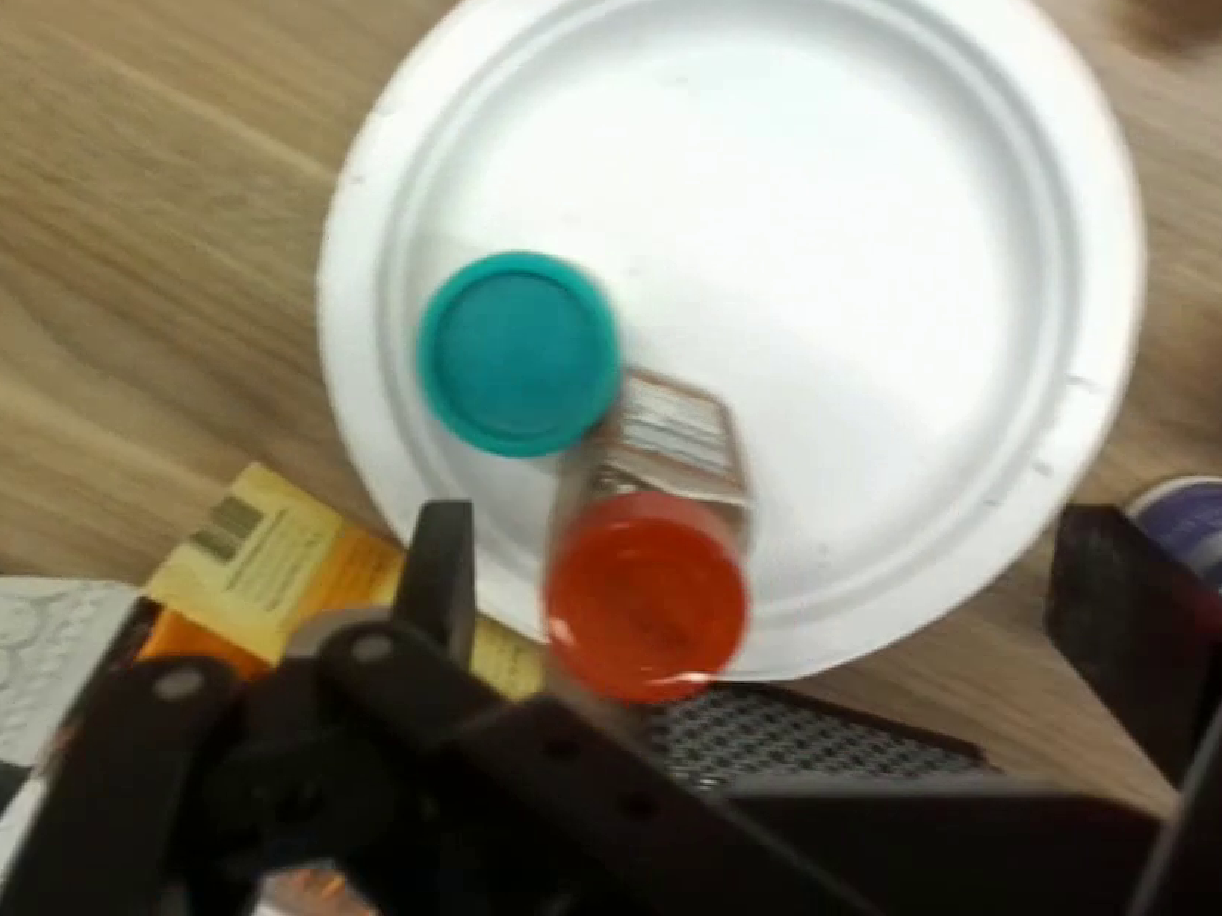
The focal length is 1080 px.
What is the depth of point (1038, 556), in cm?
33.3
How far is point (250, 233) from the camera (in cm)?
31.6
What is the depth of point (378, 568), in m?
0.326
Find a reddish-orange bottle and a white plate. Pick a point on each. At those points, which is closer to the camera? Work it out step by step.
Reddish-orange bottle: at (648, 592), depth ≈ 21.4 cm
White plate: at (840, 221), depth ≈ 30.2 cm
Comparison: 21.4 < 30.2
Closer to the camera: reddish-orange bottle
